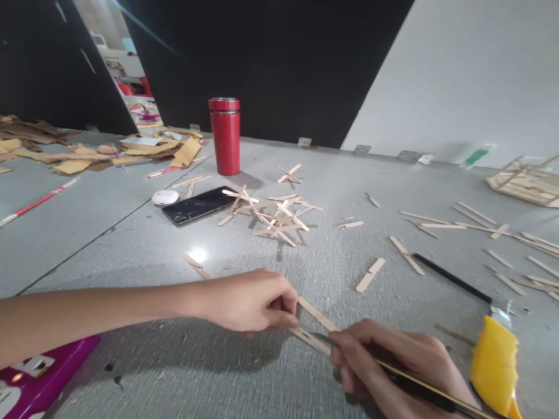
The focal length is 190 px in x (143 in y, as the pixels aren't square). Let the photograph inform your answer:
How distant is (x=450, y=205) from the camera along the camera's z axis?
0.53 m

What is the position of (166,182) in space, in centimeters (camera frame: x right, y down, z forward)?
(-28.9, -9.1, 44.5)

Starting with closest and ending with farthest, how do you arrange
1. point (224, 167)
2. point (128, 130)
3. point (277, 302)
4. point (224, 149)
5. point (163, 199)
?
1. point (277, 302)
2. point (163, 199)
3. point (224, 149)
4. point (224, 167)
5. point (128, 130)

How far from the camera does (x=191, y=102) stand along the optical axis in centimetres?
69.6

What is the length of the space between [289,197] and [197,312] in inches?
13.87

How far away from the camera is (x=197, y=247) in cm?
30.4

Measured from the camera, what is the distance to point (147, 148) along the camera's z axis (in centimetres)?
56.4

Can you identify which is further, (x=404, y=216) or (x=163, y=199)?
(x=404, y=216)

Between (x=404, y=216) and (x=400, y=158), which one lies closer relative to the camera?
(x=404, y=216)

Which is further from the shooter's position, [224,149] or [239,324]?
[224,149]

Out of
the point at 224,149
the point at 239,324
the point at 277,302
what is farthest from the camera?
the point at 224,149

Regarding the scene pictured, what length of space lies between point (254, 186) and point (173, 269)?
0.31 meters

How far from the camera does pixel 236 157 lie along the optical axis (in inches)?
19.13

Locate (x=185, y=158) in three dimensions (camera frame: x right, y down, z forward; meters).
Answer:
(-0.281, -0.200, 0.527)

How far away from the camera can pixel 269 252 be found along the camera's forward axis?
320mm

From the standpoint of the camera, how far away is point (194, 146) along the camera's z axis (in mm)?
596

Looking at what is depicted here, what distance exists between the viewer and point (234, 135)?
43.3 centimetres

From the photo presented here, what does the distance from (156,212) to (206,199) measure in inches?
4.29

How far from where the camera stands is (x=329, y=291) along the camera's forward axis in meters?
0.28

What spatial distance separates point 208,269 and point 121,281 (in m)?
0.12

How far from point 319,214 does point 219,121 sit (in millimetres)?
344

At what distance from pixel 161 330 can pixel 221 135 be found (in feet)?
1.53

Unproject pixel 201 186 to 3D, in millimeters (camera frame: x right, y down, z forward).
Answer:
(-198, -78, 452)
